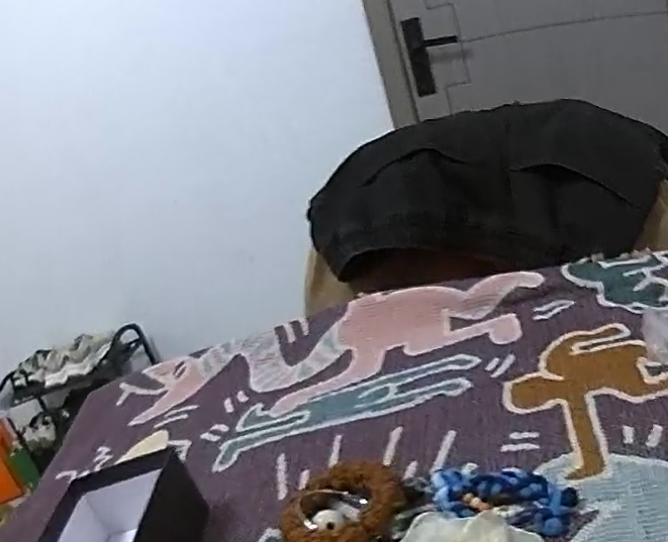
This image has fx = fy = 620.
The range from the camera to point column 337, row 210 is 847 millimeters.
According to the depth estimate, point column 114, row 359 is 2015 millimeters from the camera.
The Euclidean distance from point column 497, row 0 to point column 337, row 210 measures 1141 millimeters.
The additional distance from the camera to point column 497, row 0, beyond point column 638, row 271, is 1089 millimeters.
